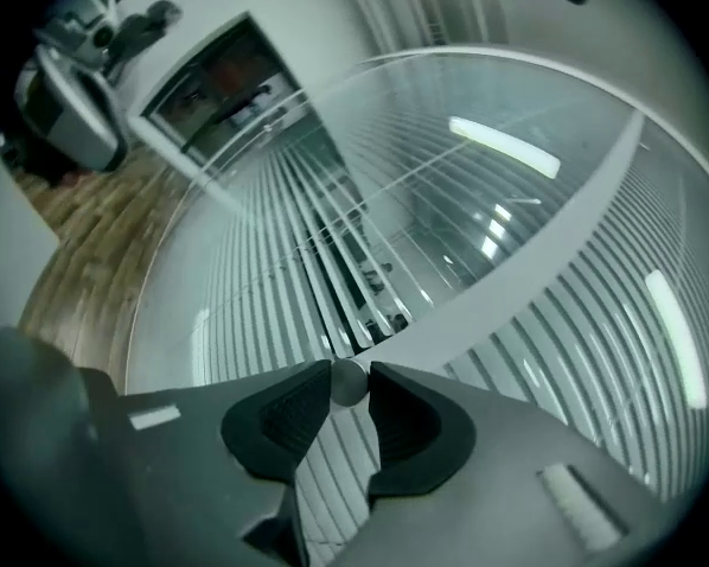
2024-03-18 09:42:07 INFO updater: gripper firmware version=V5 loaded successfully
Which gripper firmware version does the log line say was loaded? Version V5
Is the point at <518, 320> nearer to the point the photo was taken from than the point at <447, 169>? Yep.
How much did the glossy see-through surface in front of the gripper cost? The photo can't show what it cost, so I can't tell.
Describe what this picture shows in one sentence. A wide-angle view past a gripper's dark jaws, which meet at a small round grey object, shows a glossy surface with striped reflections, a wood-look floor and a doorway.
Estimate the distance that separates the point at <338, 399> and the small round knob seen at <349, 381>. [inches] The 3D distance between the point at <338, 399> and the small round knob seen at <349, 381> comes to 0.7 inches.
The point at <436, 285> from the point at <403, 139>, distance, in inches? Straight-line distance, the point at <436, 285> to the point at <403, 139>: 10.9 inches.
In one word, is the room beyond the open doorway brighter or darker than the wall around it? Darker
